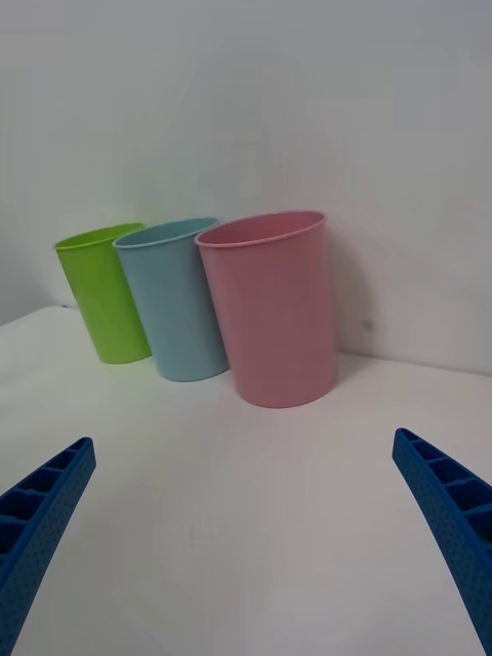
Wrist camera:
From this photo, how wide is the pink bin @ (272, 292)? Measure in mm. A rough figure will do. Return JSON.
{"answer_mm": 144}
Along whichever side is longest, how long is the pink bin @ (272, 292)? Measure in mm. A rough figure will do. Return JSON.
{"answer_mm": 262}
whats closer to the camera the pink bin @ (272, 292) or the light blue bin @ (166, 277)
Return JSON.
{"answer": "pink bin"}
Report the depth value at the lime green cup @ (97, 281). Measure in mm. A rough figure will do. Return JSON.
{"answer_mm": 660}
